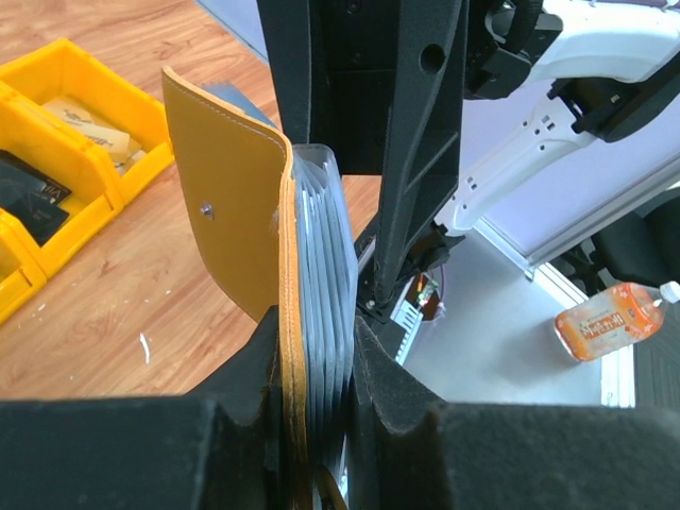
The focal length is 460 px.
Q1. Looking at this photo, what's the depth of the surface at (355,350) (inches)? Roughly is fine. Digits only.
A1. 4

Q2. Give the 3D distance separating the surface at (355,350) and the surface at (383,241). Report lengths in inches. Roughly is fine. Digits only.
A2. 2

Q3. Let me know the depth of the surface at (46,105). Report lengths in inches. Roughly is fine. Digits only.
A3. 22

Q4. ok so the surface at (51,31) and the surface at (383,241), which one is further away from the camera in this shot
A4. surface at (51,31)

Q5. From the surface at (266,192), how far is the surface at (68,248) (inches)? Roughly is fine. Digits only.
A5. 16

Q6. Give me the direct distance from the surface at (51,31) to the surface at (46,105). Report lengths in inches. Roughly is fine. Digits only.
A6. 6

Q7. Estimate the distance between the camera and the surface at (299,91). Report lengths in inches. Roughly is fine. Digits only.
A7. 6

